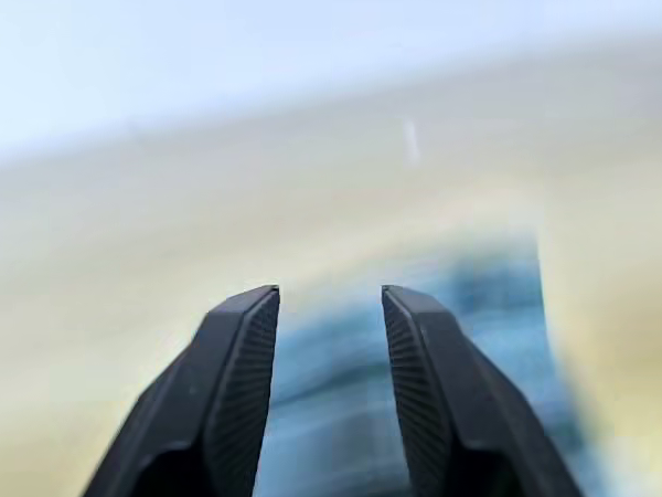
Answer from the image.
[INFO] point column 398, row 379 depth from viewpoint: 0.076 metres
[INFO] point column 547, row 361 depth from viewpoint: 0.146 metres
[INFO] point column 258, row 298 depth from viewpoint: 0.082 metres
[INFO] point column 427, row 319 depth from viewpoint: 0.072 metres
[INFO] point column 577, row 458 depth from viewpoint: 0.115 metres
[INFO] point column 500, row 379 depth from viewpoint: 0.061 metres
